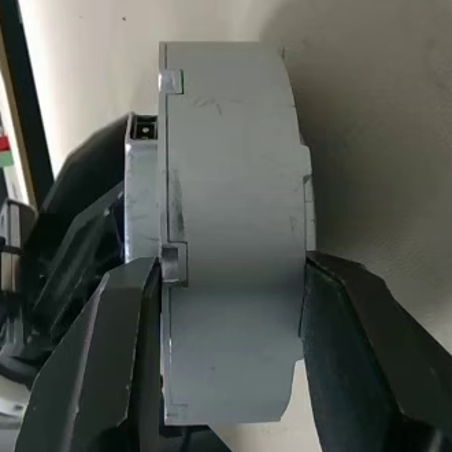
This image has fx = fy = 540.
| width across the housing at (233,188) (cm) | 2.6 |
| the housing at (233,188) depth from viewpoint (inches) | 3.7 |
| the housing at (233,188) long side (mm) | 79 |
